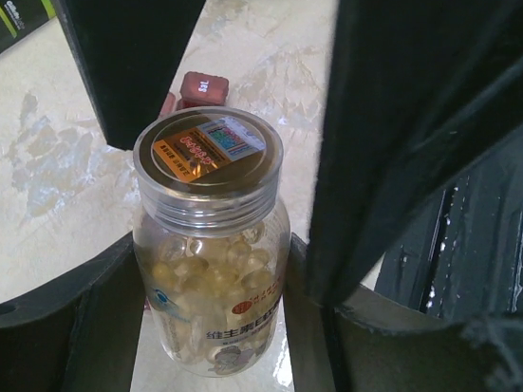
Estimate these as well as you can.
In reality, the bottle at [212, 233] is 5 cm wide.
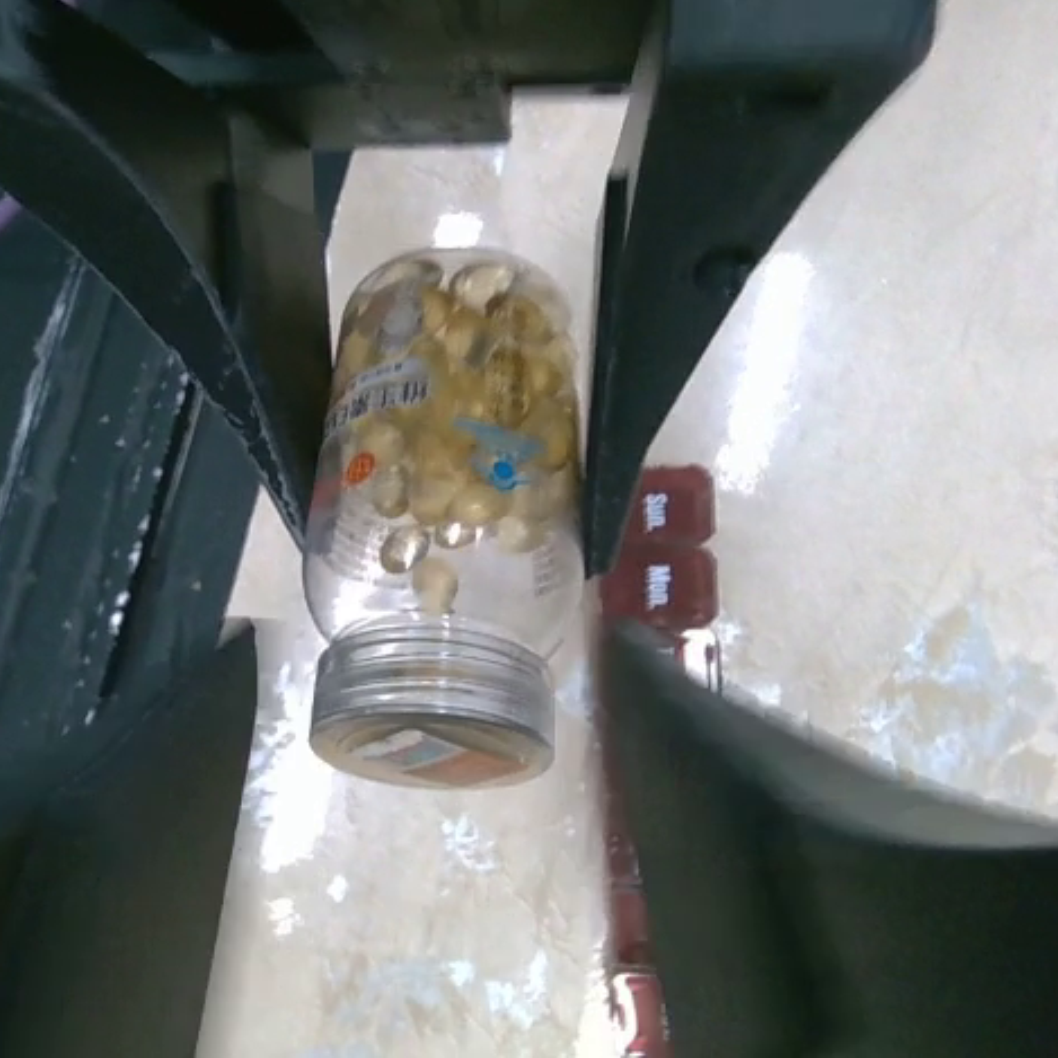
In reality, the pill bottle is 5 cm wide.
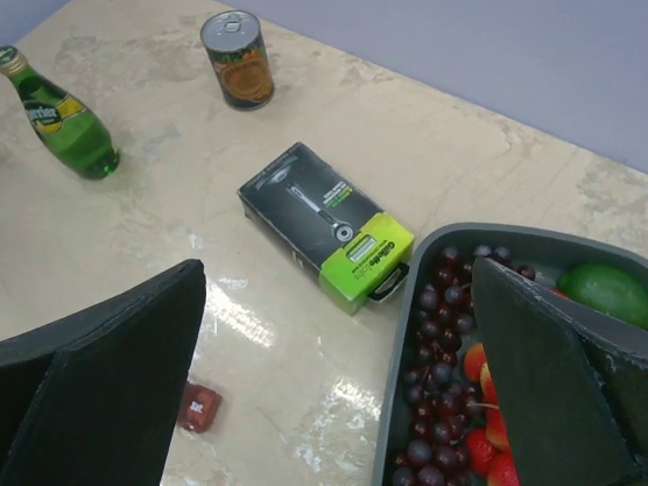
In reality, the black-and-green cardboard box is 10 cm wide.
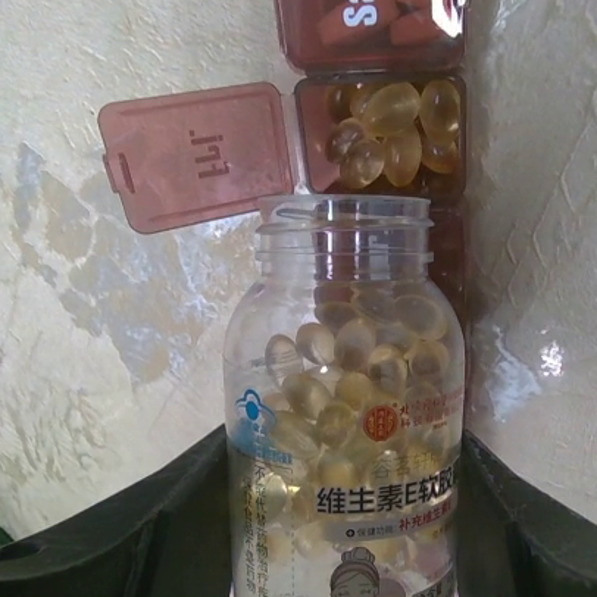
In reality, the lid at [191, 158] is 3 cm wide.
